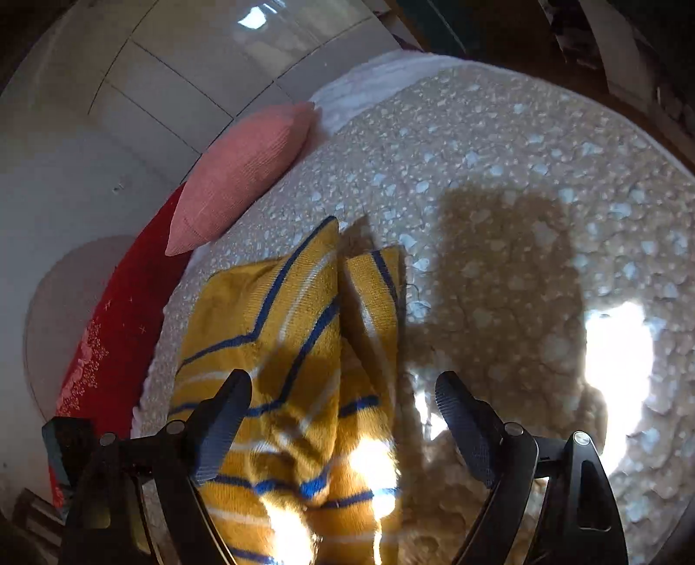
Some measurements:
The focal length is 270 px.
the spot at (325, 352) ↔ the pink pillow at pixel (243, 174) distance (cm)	41.8
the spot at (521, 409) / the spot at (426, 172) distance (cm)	19.4
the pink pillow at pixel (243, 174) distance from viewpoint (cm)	42.3
